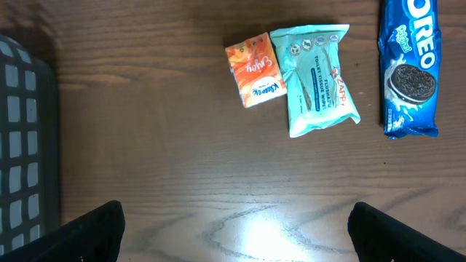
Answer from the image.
Okay so which is closer to the fingers, the teal pack near 321,105 or the blue Oreo pack near 410,40? The teal pack, it's closer.
In the wrist-mounted camera's frame, is an up or a down shift needed to point at the orange packet? That's a move up.
I'm aiming for the orange packet: left or right from here? Going by the photo, right.
Is the gripper going to be short of the orange packet even after moving 30 centimetres in the direction it points? no
